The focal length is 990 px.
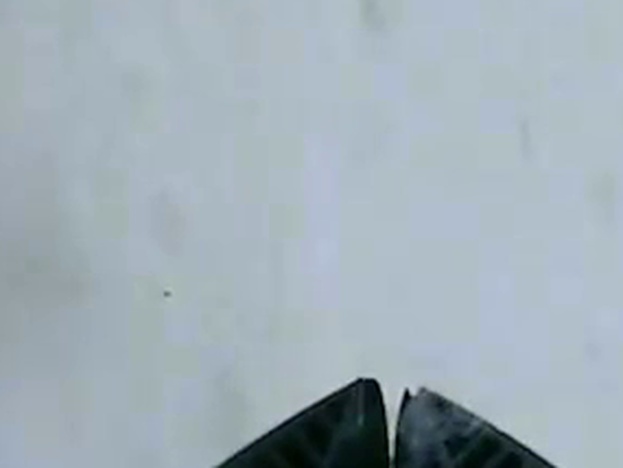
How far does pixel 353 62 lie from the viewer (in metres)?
0.21

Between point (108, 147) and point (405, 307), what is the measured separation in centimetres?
6.7

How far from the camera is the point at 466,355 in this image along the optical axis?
21.1 cm

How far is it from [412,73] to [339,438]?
0.12 m

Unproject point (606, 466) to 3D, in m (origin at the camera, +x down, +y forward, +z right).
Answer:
(0.054, 0.222, 0.068)

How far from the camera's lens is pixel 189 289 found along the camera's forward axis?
199 millimetres

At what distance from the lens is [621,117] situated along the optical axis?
232 mm

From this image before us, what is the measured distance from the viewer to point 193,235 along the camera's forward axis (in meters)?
0.20

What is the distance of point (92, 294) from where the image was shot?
194 mm

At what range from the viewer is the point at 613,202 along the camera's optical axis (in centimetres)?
22.9

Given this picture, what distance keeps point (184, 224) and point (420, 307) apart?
0.05 meters

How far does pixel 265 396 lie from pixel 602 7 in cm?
12.1

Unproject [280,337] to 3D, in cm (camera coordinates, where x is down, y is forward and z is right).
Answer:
(2.1, 20.2, -0.6)

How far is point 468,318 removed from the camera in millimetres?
213

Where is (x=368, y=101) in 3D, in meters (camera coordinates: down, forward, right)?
(-0.028, 0.215, 0.012)

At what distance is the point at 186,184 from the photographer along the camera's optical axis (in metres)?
0.20

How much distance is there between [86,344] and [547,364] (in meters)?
0.10

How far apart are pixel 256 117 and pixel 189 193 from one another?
0.070ft
